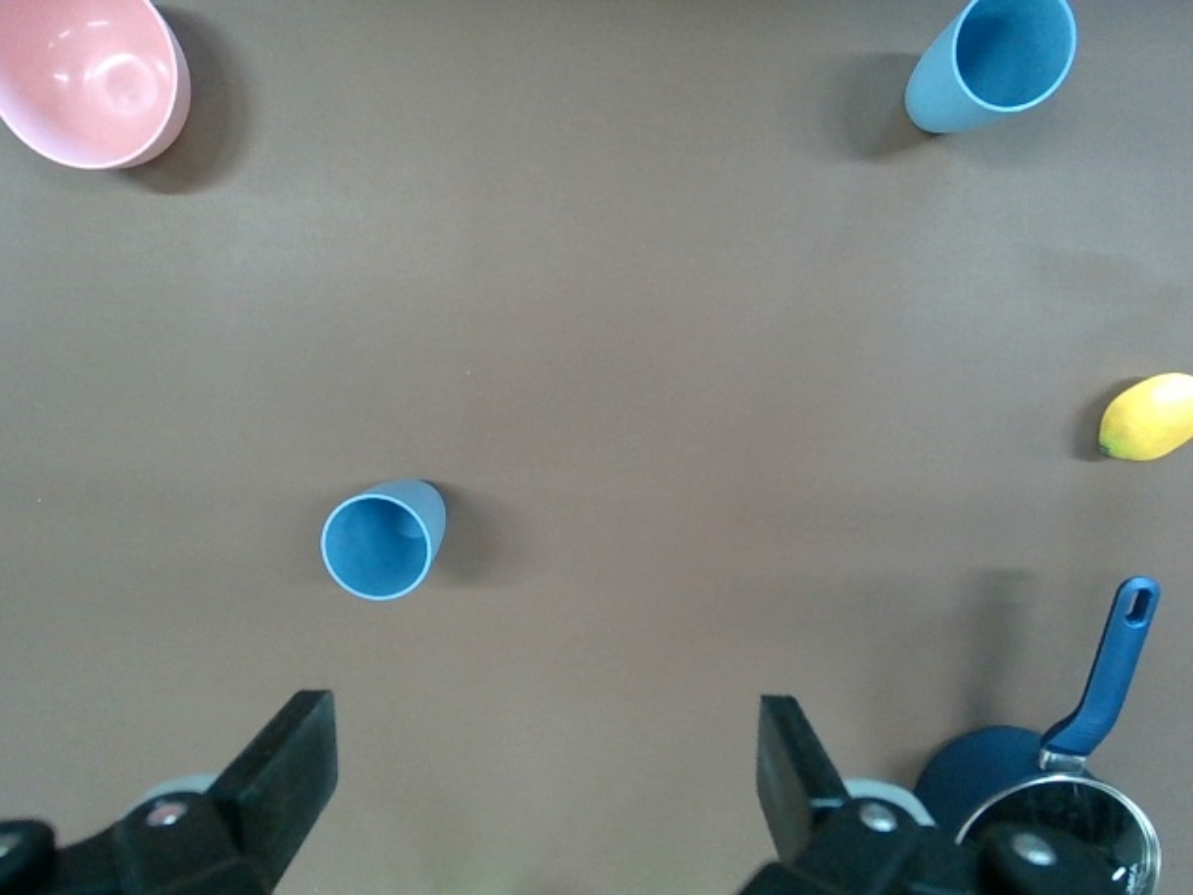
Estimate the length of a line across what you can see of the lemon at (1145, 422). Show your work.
True size ≈ 6.6 cm
Edge pixels: (1145, 379), (1145, 461)
Apparent size = 461 - 379 = 82 px
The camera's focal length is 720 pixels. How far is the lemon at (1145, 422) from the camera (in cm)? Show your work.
Depth = focal length * true size / apparent size = 720 * 6.6 / 82 = 58.0 cm
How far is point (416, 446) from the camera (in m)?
0.607
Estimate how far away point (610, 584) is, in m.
0.628
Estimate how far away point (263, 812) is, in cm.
11.7
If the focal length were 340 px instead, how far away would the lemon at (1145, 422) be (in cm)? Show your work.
Depth = focal length * true size / apparent size = 340 * 6.6 / 82 = 27.4 cm
